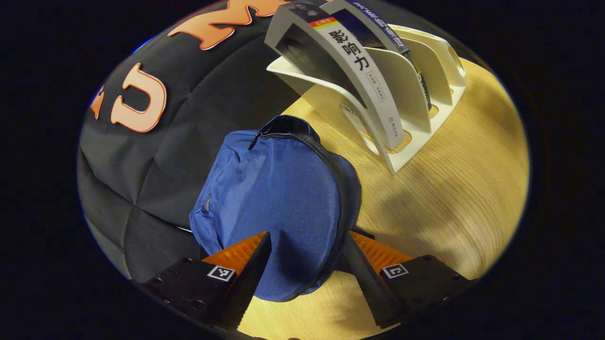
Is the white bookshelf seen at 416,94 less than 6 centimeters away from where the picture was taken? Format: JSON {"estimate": false}
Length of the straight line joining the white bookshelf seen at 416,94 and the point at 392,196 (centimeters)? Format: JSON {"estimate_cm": 14.9}
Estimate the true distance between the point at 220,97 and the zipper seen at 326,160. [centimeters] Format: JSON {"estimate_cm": 43.4}
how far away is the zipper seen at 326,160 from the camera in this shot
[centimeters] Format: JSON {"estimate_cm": 15.9}
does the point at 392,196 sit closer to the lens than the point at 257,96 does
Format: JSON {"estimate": true}
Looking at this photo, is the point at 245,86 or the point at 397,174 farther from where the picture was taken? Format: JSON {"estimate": "point at 245,86"}
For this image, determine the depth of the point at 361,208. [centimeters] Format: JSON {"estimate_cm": 18.3}
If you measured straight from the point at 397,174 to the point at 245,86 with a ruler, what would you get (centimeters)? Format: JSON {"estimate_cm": 48.2}
